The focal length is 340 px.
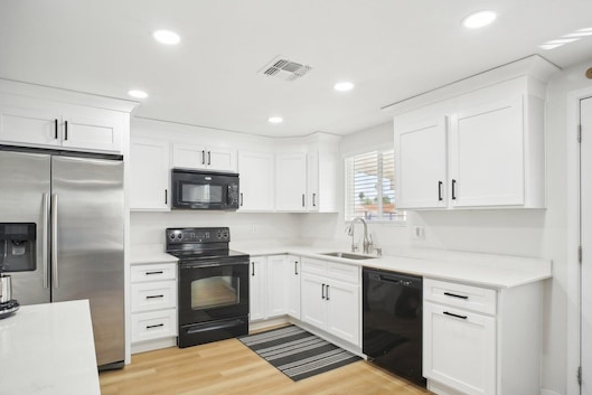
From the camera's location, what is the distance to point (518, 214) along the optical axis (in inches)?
106

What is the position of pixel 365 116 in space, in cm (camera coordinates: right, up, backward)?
(72, 83, -364)

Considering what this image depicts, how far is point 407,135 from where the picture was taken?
10.2 feet

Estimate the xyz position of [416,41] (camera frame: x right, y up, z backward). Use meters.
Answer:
(0.72, 0.92, -2.11)

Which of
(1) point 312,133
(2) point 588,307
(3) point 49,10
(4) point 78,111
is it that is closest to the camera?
(3) point 49,10

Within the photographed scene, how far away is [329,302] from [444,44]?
248 cm

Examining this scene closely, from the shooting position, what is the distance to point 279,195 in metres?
4.50

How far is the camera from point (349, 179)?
4384 mm

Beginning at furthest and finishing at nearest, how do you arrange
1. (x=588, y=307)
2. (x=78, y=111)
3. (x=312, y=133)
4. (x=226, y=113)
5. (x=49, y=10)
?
1. (x=312, y=133)
2. (x=226, y=113)
3. (x=78, y=111)
4. (x=588, y=307)
5. (x=49, y=10)

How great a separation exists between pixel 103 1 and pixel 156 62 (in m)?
0.65

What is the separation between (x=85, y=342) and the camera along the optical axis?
123 cm

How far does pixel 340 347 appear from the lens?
341 cm

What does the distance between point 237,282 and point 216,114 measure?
182 centimetres

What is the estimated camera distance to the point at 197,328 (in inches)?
136

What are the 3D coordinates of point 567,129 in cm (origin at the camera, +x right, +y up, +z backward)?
(188, 47, -247)

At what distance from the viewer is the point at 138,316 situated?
3.20 metres

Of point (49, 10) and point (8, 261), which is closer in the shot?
point (49, 10)

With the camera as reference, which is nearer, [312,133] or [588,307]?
[588,307]

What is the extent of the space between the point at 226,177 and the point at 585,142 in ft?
10.6

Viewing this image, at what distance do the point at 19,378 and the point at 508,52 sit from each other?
2.87 metres

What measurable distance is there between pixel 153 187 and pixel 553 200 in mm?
3570

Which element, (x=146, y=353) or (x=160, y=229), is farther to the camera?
(x=160, y=229)

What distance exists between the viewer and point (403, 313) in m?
2.72
